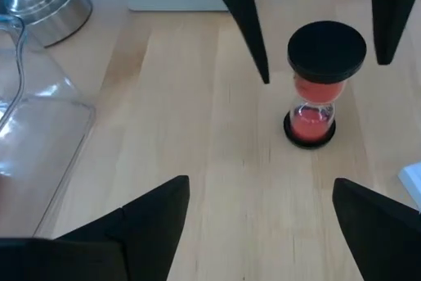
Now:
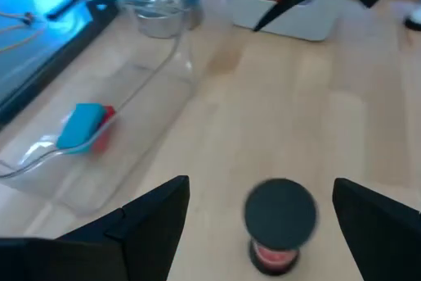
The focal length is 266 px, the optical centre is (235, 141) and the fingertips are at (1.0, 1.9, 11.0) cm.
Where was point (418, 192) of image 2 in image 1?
[378, 184]
